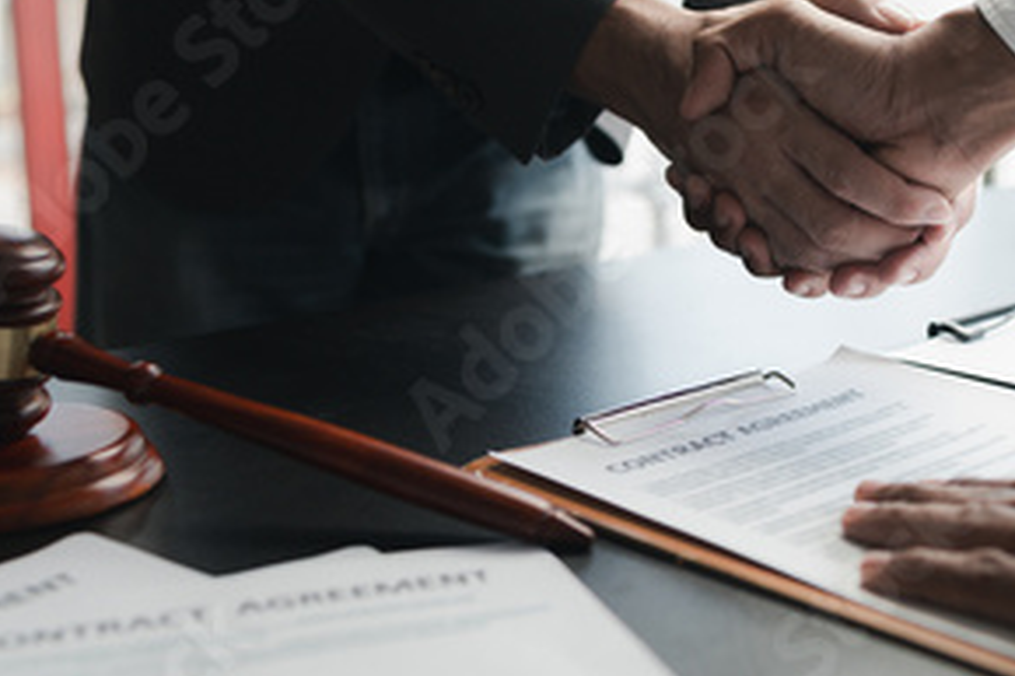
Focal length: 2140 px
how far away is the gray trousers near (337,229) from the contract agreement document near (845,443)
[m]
~0.572 metres
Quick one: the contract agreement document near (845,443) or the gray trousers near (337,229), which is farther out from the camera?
Looks like the gray trousers.
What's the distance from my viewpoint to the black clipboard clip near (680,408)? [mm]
Roughly 971 millimetres.
